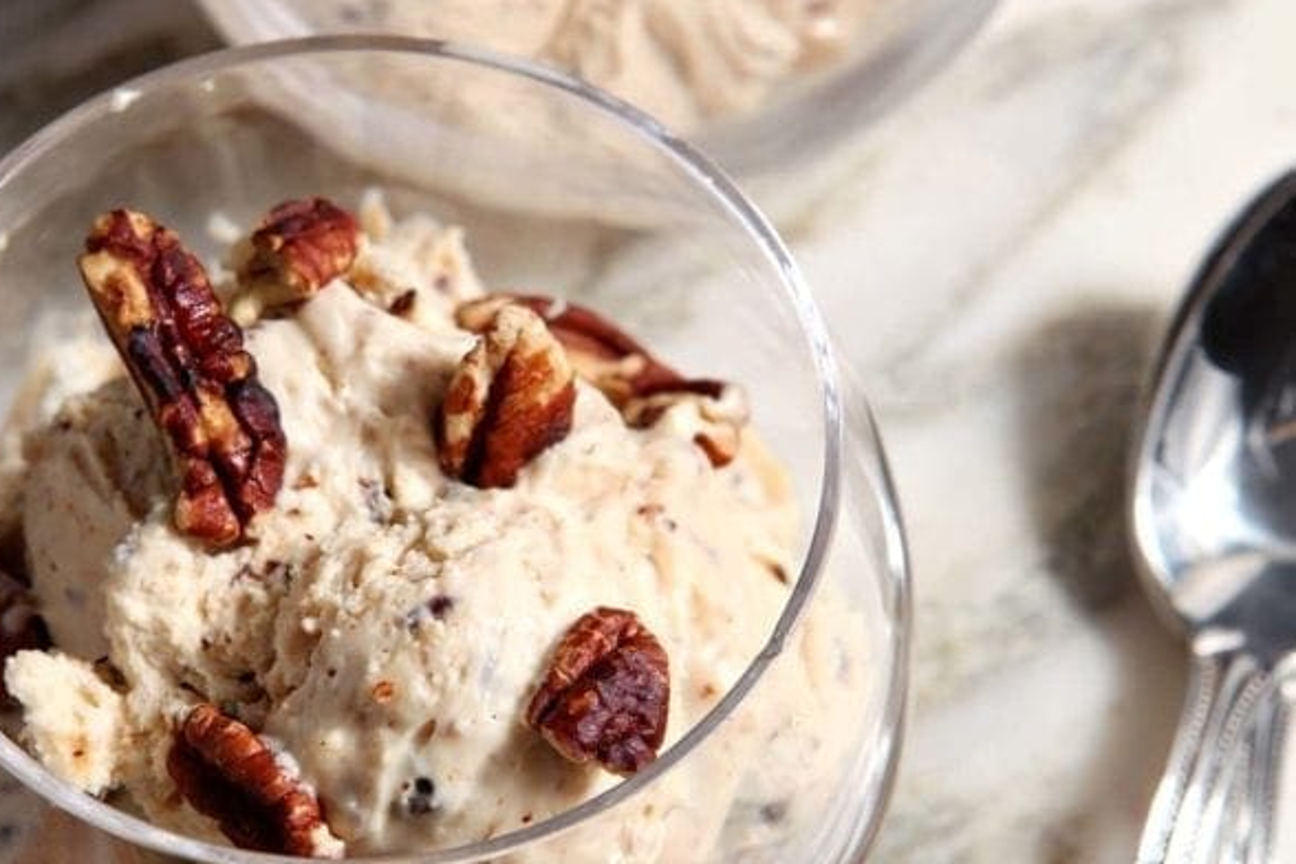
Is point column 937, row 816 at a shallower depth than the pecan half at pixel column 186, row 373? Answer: no
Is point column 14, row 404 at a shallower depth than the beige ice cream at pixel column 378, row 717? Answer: no
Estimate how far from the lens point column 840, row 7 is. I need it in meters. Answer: about 0.469 m
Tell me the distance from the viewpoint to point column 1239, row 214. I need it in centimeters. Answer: about 48.2 cm
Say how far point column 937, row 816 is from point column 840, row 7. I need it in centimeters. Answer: about 8.3 cm
